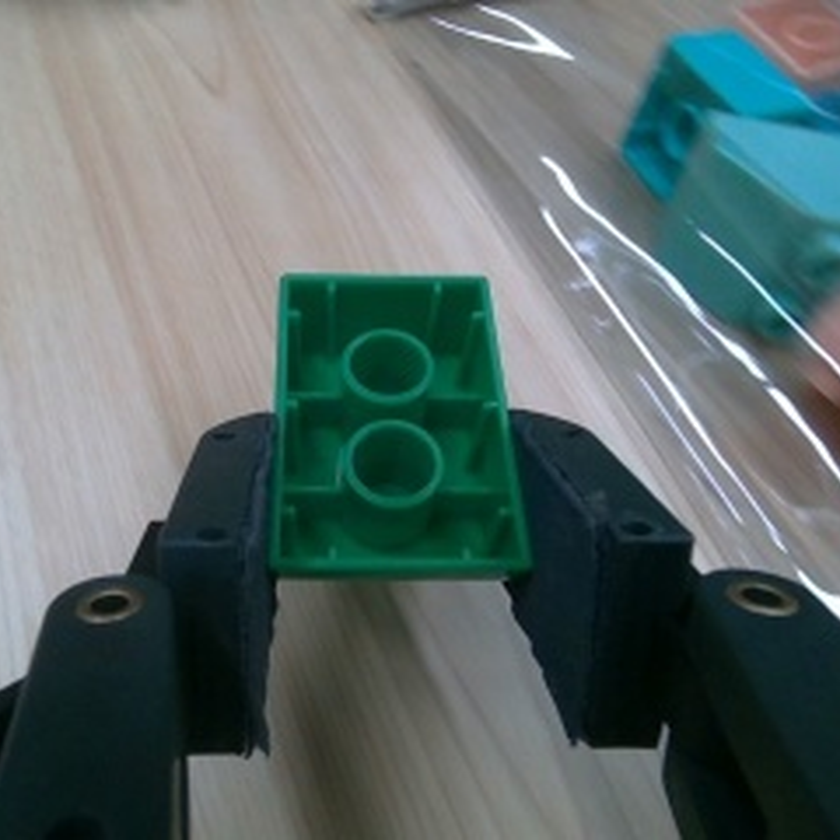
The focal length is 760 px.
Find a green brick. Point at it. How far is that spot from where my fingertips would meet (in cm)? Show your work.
Where the fingertips would meet: at (388, 478), depth ≈ 11.2 cm
Green brick: at (397, 505), depth ≈ 8.3 cm
Ahead = object depth - fingertip depth = 8.3 - 11.2 = -2.9 cm
Right of the fingertips ≈ -0.1 cm
Down from the fingertips ≈ 0.1 cm
Distance = √(ahead² + right² + down²) = √((-2.9)² + (-0.1)² + 0.1²) = 2.9 cm
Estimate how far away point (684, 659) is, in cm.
7.0
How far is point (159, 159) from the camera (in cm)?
19.0
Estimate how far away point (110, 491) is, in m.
0.14
